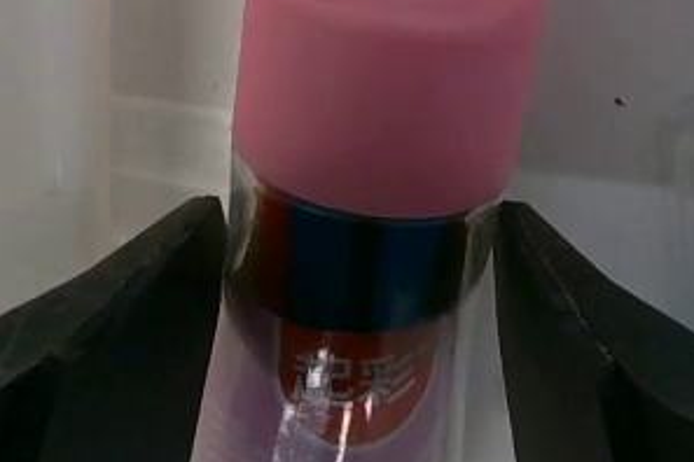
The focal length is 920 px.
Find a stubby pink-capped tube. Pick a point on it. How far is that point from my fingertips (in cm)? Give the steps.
Where the fingertips would meet: pixel (356, 223), depth: about 14.9 cm
Stubby pink-capped tube: pixel (389, 36), depth: about 12.0 cm
Ahead = object depth - fingertip depth = 12.0 - 14.9 = -2.9 cm
Right of the fingertips: about 0.5 cm
Down from the fingertips: about -2.8 cm
Total distance = sqrt(ahead^2 + right^2 + down^2) = sqrt((-2.9)^2 + 0.5^2 + (-2.8)^2) = 4.1 cm
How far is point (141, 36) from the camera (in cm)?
16.1
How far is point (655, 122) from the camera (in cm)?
15.3
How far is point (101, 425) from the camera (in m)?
0.09
